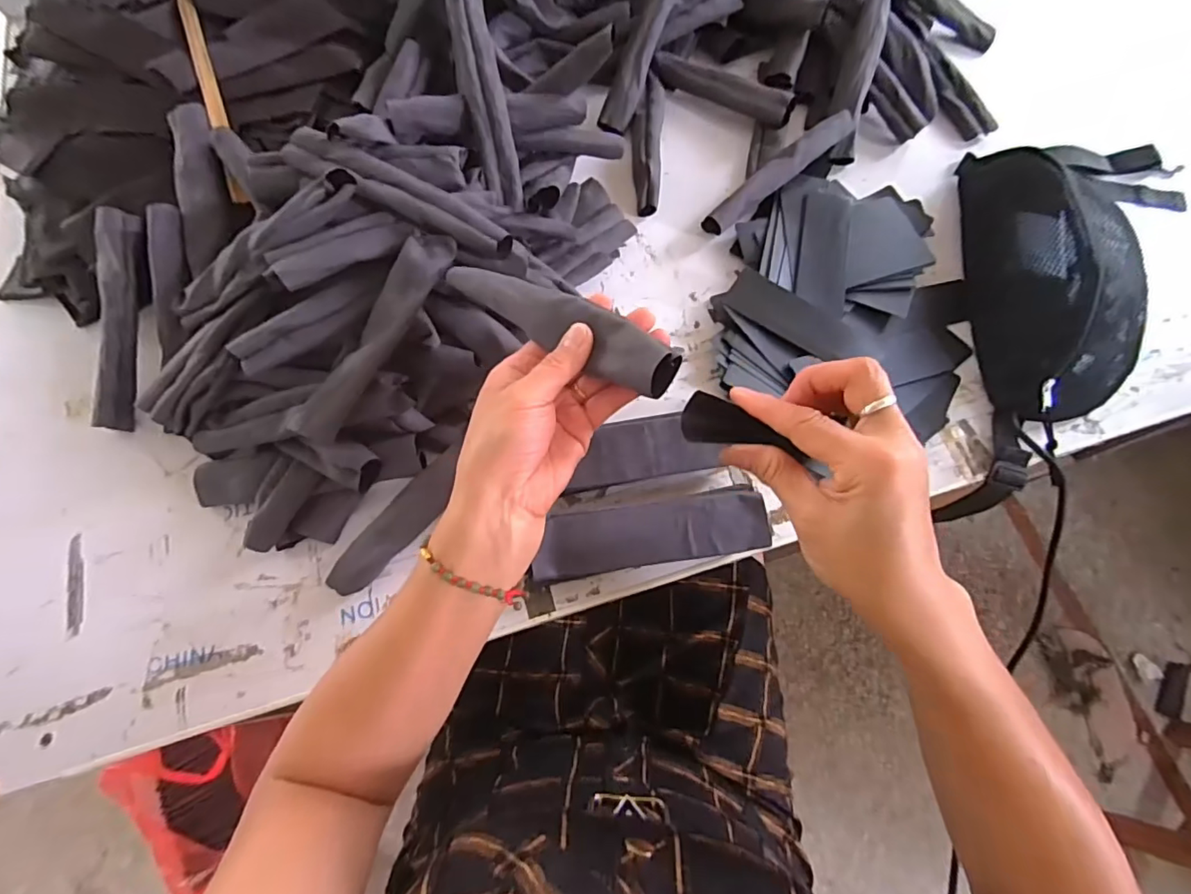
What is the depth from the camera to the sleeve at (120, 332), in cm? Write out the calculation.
Opposite edges: (118, 209), (116, 430)
True size parallel to the image plane ≈ 18.5 cm
Size in pixels = sqrt((118 - 116)^2 + (430 - 209)^2) = 221 px
Focal length ≈ 550 px
Depth = focal length * true size / size in pixels = 550 * 18.5 / 221 = 46.0 cm
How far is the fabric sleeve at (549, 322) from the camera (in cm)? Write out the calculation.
Opposite edges: (452, 266), (664, 393)
True size parallel to the image plane ≈ 15.6 cm
Size in pixels = sqrt((664 - 452)^2 + (393 - 266)^2) = 247 px
Depth = focal length * true size / size in pixels = 550 * 15.6 / 247 = 34.7 cm
